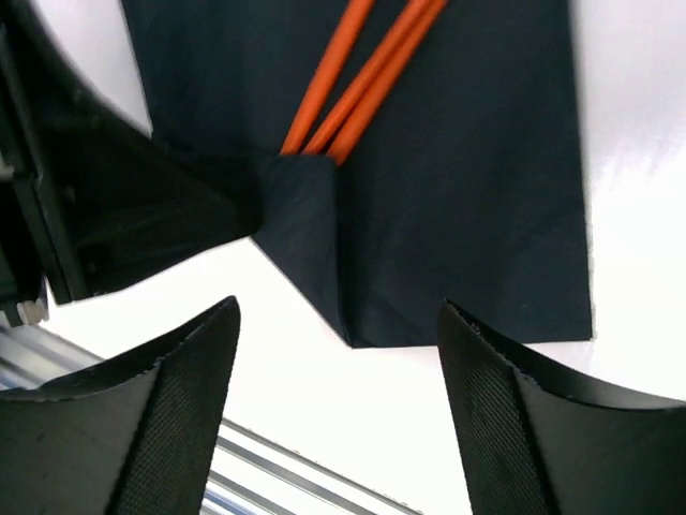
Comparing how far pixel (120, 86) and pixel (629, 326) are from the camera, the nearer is pixel (629, 326).
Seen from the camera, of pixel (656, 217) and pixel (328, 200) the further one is pixel (328, 200).
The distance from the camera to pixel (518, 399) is 3 in.
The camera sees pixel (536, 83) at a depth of 6 in.
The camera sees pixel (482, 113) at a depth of 7 in.
